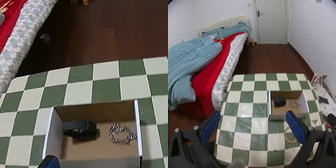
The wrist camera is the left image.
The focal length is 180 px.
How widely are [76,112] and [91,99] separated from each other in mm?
83

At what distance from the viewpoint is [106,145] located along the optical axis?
36.3cm

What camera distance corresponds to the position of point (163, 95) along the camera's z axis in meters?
0.413

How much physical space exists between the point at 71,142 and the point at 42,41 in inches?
55.46

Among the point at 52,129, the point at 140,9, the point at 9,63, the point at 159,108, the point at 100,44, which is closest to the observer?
the point at 52,129

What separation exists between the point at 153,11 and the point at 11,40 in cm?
143.8

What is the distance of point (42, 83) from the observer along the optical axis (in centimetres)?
55.4

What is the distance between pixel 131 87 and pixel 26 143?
303 millimetres

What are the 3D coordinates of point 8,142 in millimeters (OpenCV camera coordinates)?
(-209, 143, 436)

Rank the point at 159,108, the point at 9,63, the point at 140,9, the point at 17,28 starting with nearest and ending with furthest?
1. the point at 159,108
2. the point at 9,63
3. the point at 17,28
4. the point at 140,9

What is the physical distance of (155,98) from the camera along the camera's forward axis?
41.3 centimetres

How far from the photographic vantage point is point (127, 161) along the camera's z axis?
280mm

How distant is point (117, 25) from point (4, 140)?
140.4cm

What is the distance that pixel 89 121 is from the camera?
1.220 ft

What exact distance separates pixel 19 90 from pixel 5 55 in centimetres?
26.3

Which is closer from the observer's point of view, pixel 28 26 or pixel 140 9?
pixel 28 26

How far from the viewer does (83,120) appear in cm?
40.3

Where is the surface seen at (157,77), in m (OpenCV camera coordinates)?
(0.196, -0.020, 0.459)

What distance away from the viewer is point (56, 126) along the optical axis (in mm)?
384

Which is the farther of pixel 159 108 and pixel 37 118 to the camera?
pixel 37 118

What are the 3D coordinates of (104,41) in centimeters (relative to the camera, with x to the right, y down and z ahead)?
(15.2, -33.6, 141.3)

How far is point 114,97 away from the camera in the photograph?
44.7cm

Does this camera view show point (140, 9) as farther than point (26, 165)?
Yes
